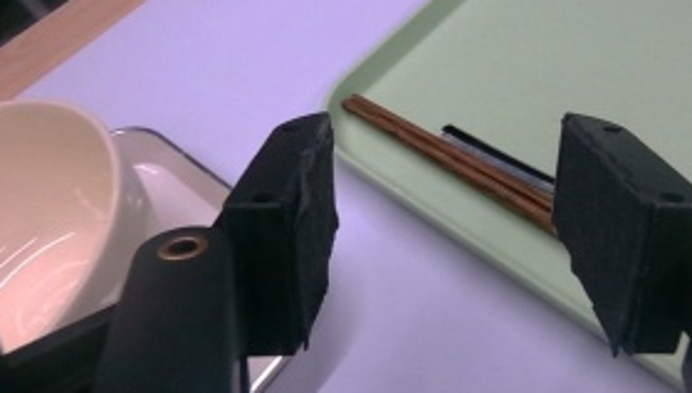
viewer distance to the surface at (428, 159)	8.8 inches
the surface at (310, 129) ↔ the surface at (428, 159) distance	4.8 inches
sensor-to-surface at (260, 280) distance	3.4 inches
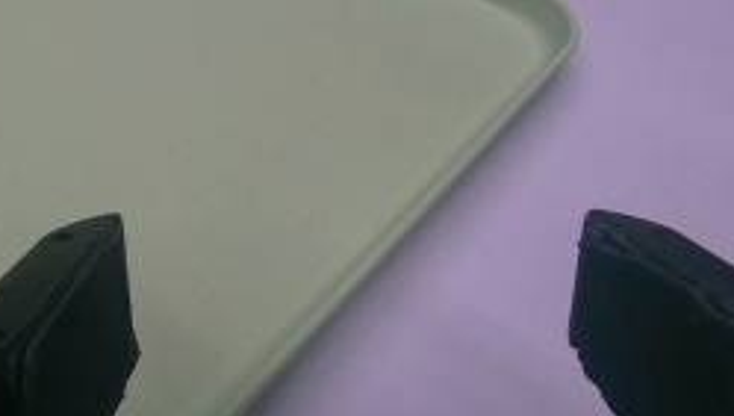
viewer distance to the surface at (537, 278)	6.9 inches
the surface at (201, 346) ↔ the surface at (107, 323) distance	2.3 inches
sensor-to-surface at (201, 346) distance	5.5 inches
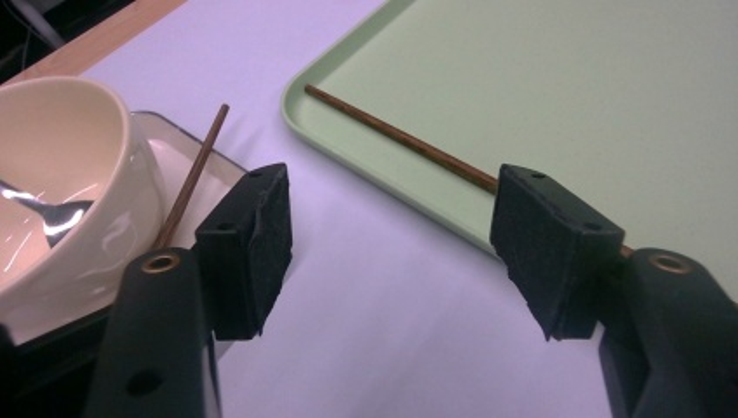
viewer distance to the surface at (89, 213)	5.2 inches
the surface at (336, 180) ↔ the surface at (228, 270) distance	5.5 inches
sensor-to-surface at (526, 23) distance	10.3 inches
